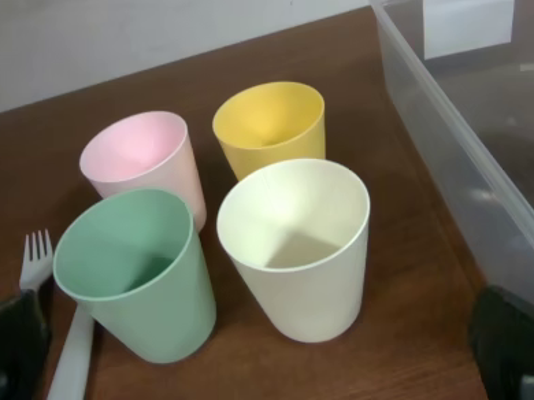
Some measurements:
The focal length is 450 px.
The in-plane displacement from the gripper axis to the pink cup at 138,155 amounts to 9.6 cm left and 7.8 cm down.
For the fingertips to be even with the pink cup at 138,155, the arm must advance 23.5 cm.
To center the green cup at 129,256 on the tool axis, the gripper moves 8.6 cm left and 11.2 cm down.
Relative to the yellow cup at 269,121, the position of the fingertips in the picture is lower.
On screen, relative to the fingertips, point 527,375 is lower.
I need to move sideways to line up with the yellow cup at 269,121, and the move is 0.4 cm right.
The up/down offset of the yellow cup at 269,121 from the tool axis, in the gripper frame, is 5.4 cm down.
